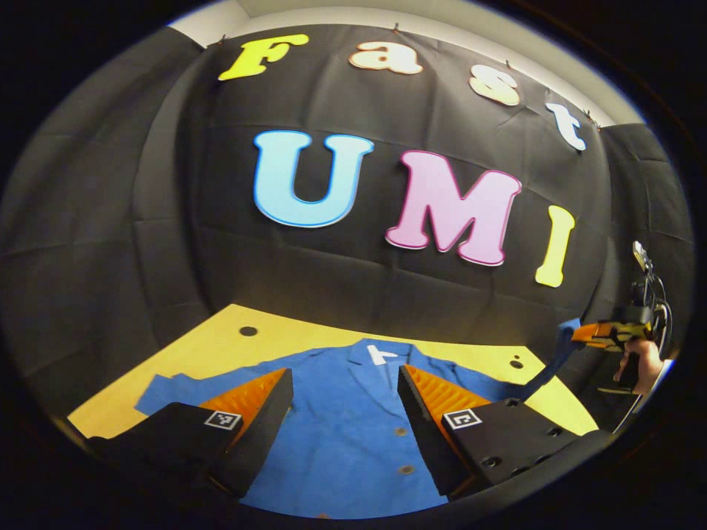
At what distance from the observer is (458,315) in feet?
2.21

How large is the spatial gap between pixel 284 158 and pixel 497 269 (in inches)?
27.68

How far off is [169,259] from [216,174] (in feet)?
1.23

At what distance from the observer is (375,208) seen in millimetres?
604

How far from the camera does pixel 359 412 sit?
361 mm

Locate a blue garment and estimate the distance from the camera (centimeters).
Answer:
[344,434], 29.4 centimeters

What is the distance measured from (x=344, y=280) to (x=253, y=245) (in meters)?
0.30

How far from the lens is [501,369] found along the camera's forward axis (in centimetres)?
51.5

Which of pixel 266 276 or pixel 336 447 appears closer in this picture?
pixel 336 447

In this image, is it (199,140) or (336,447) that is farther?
(199,140)

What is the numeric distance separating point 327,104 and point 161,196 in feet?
2.05

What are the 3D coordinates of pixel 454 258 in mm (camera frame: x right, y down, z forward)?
(286, -24, 627)

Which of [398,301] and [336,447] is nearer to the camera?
[336,447]

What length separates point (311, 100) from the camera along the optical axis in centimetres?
51.4

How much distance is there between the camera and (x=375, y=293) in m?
0.68

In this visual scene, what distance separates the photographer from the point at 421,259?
25.10 inches

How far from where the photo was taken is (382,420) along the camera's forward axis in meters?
0.34

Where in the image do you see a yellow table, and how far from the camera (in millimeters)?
(219, 346), 491 millimeters

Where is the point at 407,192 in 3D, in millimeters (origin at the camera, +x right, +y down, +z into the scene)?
(144, -217, 583)
